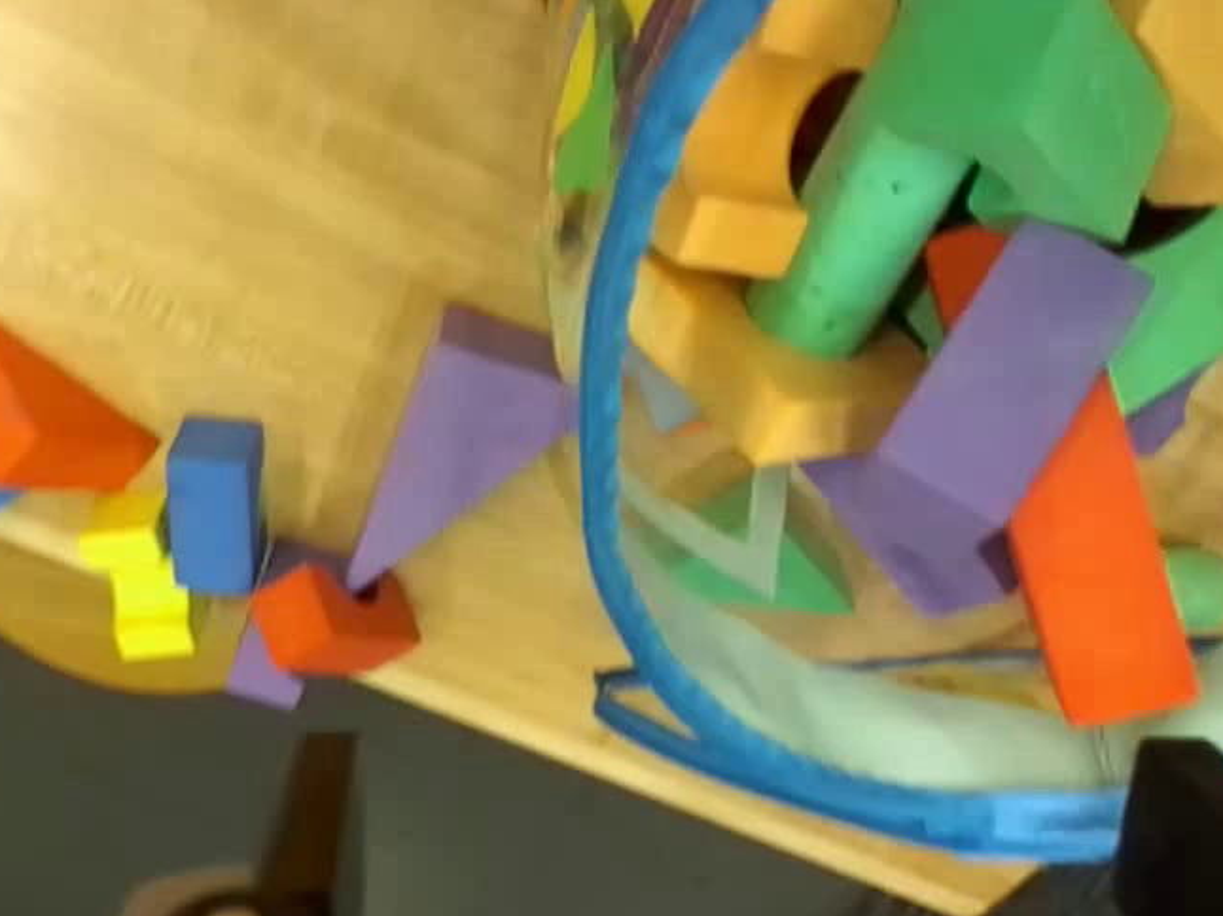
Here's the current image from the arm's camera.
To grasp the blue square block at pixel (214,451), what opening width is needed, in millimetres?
That'd be about 41 mm.
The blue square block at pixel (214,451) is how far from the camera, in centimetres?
It's 60.4 cm away.
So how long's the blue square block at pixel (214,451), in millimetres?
Looks like 78 mm.
